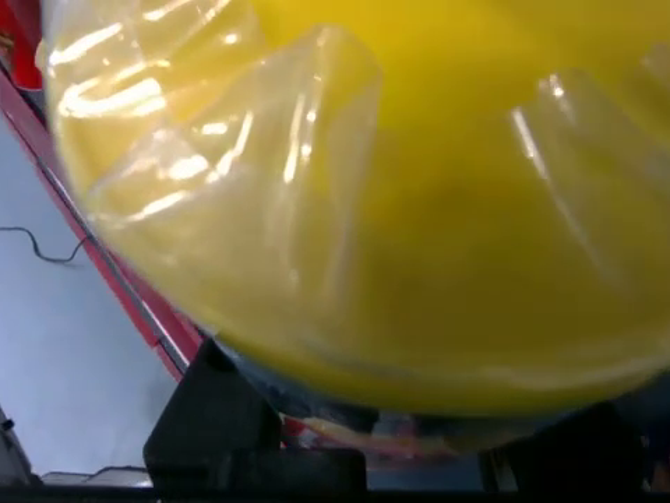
which nearer point (31, 370) vs point (27, 222) ... point (31, 370)
which nearer point (60, 220) vs point (140, 372) ... point (140, 372)
point (45, 312) camera depth ... 4 feet
3D dist point (32, 324) to point (60, 220) ... 1 foot
distance from camera to point (32, 324) ... 4 feet
